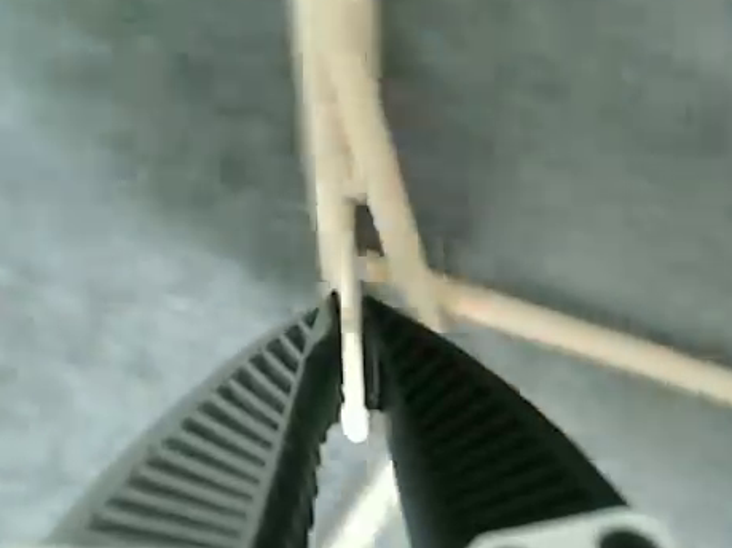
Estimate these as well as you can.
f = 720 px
- how much deeper in the frame is the pale wooden chopstick at column 330, row 88 than pixel column 196, row 496
Measure in centimeters.
- Roughly 2.6 cm
- Does the gap between the lens and pixel column 536, row 15 exceed 5 cm? True or false?
- True
- Would you say pixel column 539, row 306 or pixel column 638, row 67 is farther from the camera?
- Pixel column 539, row 306
- pixel column 602, row 357 or pixel column 316, row 397 nearer to camera
- Pixel column 316, row 397
- How much distance separates the camera from pixel column 348, row 172, in centimeters?
- Roughly 12.1 cm
- Can you measure the pale wooden chopstick at column 330, row 88 to pixel column 196, row 496, in centimeters?
- Roughly 6.3 cm
- Pixel column 536, row 15 from pixel column 348, row 172, distance, in centimeters?
- Roughly 3.9 cm
